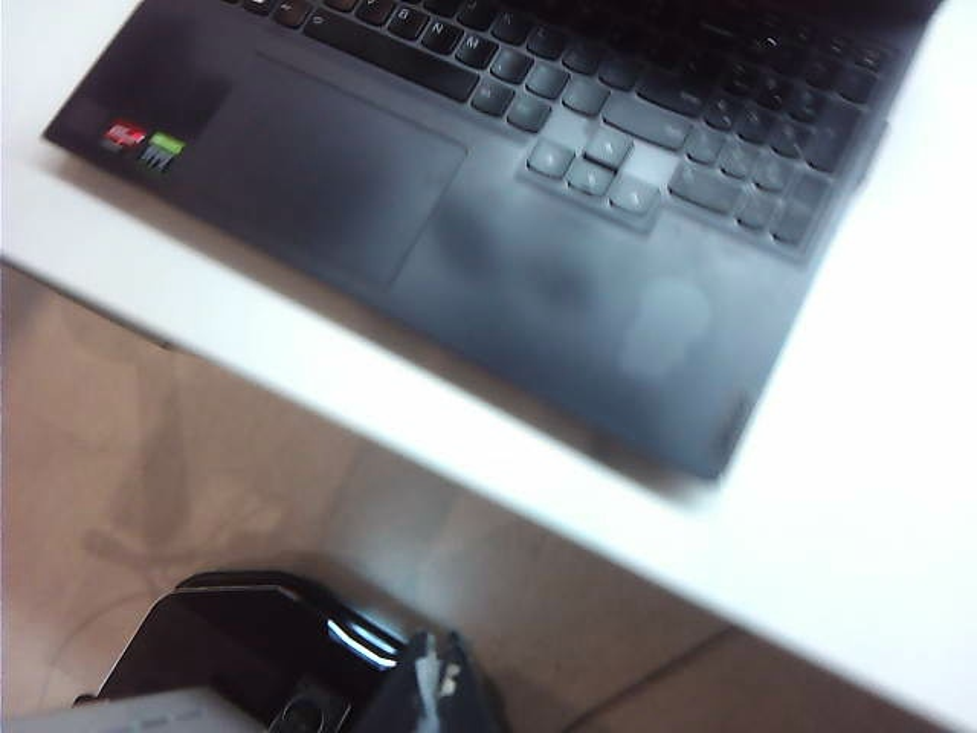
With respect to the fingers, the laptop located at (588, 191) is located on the right.
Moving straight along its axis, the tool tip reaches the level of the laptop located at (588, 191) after 24 cm.
